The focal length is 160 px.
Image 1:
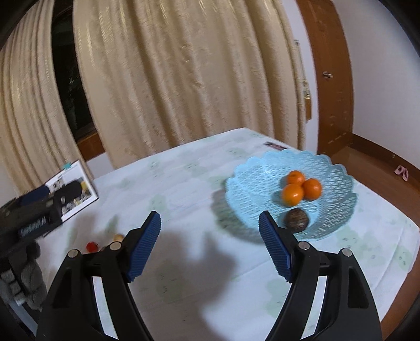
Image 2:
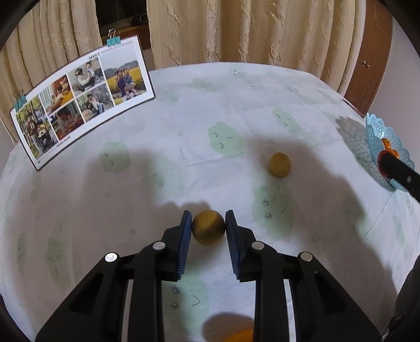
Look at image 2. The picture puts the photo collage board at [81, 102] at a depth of 19.8 centimetres.
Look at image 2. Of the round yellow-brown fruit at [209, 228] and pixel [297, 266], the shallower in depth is pixel [297, 266].
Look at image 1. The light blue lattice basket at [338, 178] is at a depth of 21.2 centimetres.
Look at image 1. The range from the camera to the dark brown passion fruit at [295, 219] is 19.5 centimetres.
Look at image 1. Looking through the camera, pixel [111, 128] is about 63.3 centimetres away.
